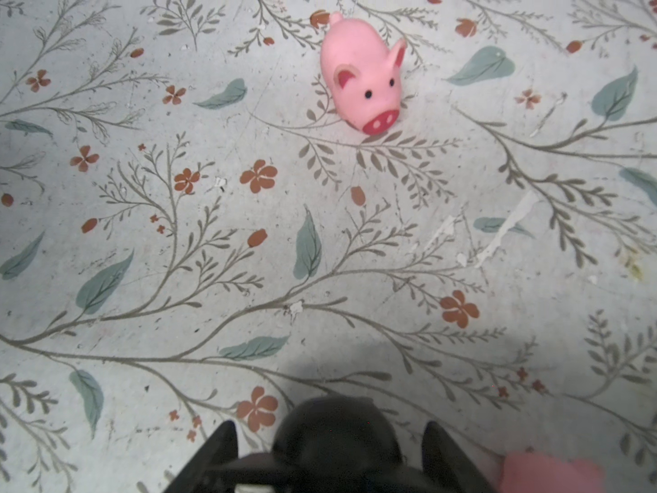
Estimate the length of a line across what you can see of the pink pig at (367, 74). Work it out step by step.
Actual size ≈ 3.5 cm
Endpoints: (321, 70), (399, 77)
Size in the image = √((399 − 321)² + (77 − 70)²) = 78 px
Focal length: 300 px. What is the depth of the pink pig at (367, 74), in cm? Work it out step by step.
Distance from the camera = focal length × actual size ÷ size in the image = 300 × 3.5 ÷ 78 = 13.5 cm
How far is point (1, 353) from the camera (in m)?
0.133
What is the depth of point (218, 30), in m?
0.171
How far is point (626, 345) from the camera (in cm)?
11.5
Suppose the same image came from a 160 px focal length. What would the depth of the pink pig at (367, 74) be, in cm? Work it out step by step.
Distance from the camera = focal length × actual size ÷ size in the image = 160 × 3.5 ÷ 78 = 7.2 cm
